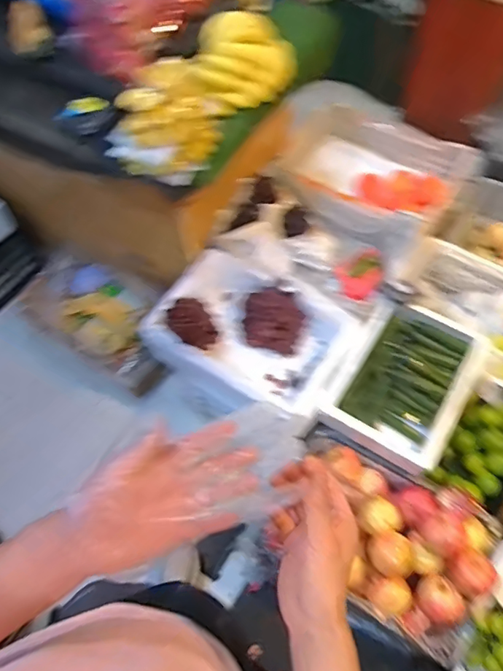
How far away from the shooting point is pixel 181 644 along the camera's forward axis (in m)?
0.476

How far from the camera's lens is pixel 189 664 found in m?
0.461

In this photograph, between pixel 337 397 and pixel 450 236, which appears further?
pixel 450 236

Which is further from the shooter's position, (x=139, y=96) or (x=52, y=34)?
(x=52, y=34)

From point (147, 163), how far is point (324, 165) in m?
1.020

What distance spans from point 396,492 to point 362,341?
1.320 ft

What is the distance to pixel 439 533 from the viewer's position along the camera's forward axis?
1155 mm

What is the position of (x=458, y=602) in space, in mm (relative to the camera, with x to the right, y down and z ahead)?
(463, 597, 1157)

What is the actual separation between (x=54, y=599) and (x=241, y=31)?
1.307 metres

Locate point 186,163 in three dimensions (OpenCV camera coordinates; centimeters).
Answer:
(-14.4, -37.9, 114.3)

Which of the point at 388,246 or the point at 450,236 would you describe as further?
the point at 450,236

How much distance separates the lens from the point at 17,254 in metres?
2.077

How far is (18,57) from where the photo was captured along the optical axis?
1322 millimetres

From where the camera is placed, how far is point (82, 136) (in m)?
1.260

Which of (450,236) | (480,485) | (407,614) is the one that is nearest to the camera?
(407,614)

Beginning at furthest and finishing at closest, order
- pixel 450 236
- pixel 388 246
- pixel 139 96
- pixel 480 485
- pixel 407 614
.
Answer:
pixel 450 236 → pixel 388 246 → pixel 480 485 → pixel 407 614 → pixel 139 96

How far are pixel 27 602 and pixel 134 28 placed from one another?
1.225 meters

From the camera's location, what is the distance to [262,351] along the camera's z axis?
1.484m

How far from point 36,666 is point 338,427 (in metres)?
1.017

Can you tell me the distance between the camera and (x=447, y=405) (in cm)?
127.6

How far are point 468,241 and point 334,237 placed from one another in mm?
620

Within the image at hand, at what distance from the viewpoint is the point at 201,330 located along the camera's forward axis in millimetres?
1414

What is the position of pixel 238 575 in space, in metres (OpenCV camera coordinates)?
(-0.041, 0.728, 1.574)
